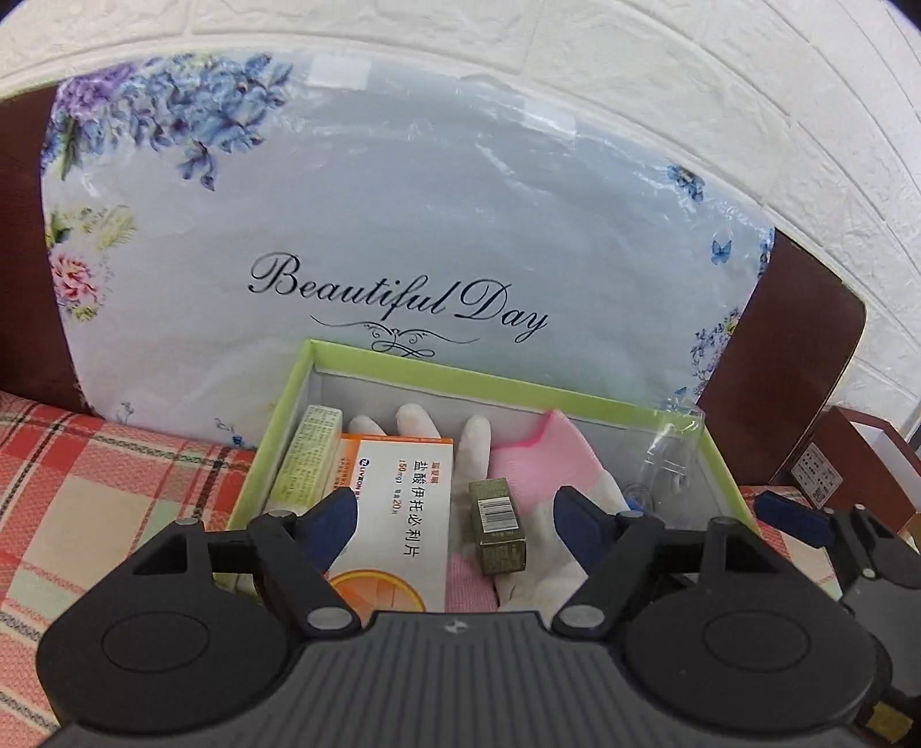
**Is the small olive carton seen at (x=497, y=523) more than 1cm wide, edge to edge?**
yep

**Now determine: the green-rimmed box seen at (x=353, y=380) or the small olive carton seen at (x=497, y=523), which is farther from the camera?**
the green-rimmed box

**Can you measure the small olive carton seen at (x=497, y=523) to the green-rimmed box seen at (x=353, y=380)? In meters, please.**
approx. 0.118m

